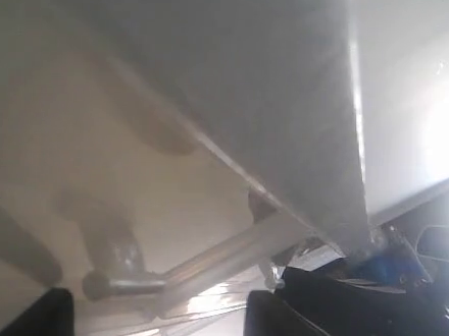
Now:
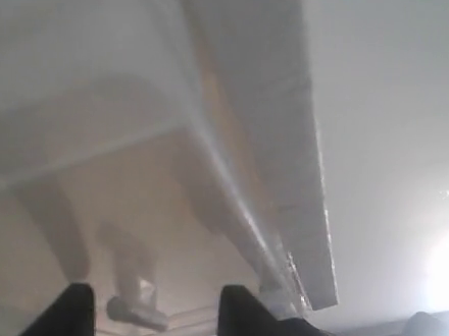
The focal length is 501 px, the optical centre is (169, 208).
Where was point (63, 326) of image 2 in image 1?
on the gripper
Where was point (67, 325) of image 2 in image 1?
on the gripper
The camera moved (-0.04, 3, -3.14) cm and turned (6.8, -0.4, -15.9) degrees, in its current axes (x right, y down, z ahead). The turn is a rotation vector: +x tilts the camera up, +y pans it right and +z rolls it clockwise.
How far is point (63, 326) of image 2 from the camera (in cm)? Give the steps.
Match in image 1: it moves with the camera, so can't triangulate
Estimated depth ≈ 9.4 cm
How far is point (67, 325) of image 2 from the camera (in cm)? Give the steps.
Match in image 1: it moves with the camera, so can't triangulate
Estimated depth ≈ 9.5 cm
